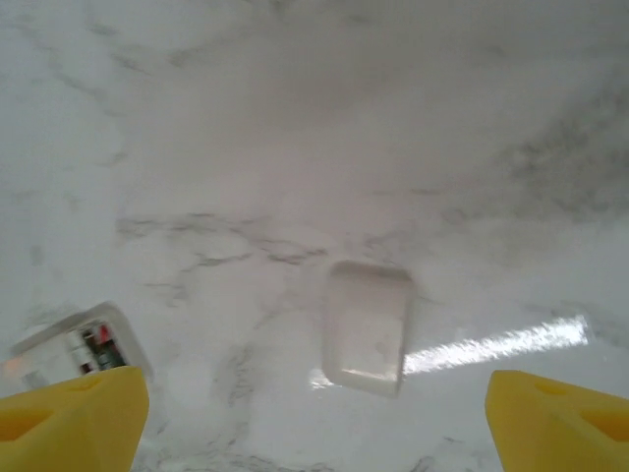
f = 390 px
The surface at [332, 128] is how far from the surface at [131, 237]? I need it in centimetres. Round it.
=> 13
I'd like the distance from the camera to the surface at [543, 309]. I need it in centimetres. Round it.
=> 15
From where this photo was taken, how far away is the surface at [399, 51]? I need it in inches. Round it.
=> 6
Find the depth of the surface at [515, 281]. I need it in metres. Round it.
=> 0.15
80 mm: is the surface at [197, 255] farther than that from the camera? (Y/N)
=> Y
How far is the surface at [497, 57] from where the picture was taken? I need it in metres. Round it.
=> 0.13
